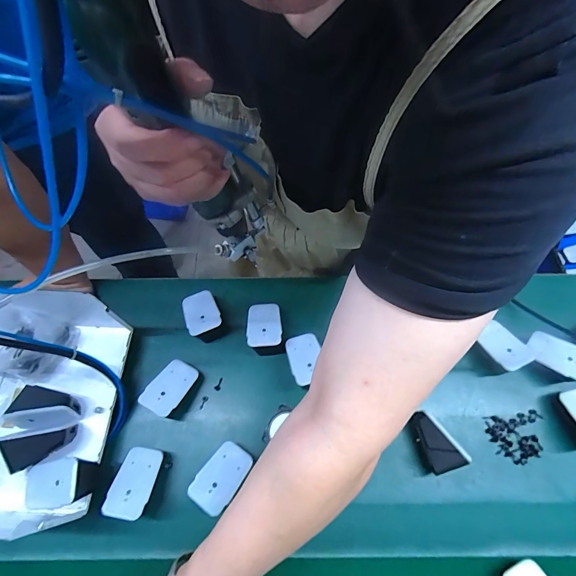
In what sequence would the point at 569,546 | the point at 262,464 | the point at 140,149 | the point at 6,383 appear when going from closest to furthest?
the point at 140,149 < the point at 262,464 < the point at 569,546 < the point at 6,383

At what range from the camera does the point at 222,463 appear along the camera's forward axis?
0.391m

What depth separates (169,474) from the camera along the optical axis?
0.407m

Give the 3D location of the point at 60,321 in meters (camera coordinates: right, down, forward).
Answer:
(-0.299, 0.044, 0.444)

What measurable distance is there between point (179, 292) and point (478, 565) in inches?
19.92

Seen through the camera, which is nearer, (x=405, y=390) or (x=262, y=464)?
(x=405, y=390)

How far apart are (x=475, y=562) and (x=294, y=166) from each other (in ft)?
1.510

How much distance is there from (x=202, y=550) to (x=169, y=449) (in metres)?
0.160

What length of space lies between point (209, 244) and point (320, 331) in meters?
0.993

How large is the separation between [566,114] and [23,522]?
54.6cm

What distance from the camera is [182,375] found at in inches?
17.16

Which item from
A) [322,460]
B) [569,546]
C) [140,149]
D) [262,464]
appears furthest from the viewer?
[569,546]

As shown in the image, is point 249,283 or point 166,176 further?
point 249,283

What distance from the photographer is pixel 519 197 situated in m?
0.140

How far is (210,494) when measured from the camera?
0.368 meters

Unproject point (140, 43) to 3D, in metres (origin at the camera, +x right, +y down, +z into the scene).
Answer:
(-0.068, -0.113, 0.156)

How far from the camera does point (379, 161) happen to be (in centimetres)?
18.5

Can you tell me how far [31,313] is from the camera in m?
0.413

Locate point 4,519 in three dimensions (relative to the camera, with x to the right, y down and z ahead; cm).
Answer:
(-30.5, 24.9, 36.4)

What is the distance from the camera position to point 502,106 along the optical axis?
0.132m

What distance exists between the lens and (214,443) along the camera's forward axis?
0.430 meters

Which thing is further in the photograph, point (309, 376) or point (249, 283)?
point (249, 283)

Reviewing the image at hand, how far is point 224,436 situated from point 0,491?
0.252 metres
